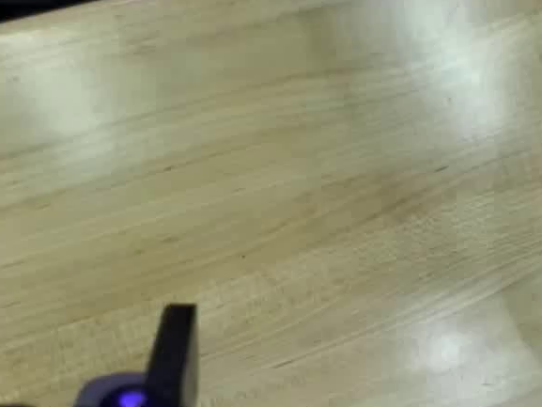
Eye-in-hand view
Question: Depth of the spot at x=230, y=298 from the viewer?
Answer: 0.317 m

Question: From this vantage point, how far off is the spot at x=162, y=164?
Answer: 0.309 m

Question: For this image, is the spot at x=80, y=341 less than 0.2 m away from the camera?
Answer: Nope

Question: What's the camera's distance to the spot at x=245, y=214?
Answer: 0.318 m

